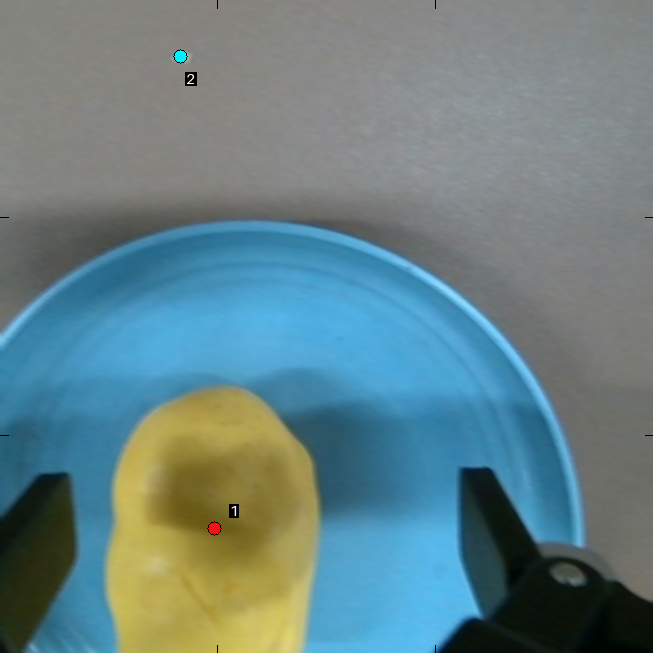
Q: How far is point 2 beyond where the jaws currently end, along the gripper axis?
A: The forward distance from the fingertips along the gripper's axis to point 2 is 6.1 centimetres.
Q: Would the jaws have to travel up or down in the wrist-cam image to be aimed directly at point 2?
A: Aiming the end effector at point 2 requires, in the camera image, a move up.
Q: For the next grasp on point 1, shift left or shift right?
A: With respect to the fingers, point 1 is located on the left.
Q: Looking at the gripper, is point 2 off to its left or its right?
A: Point 2 is positioned to the gripper's left.
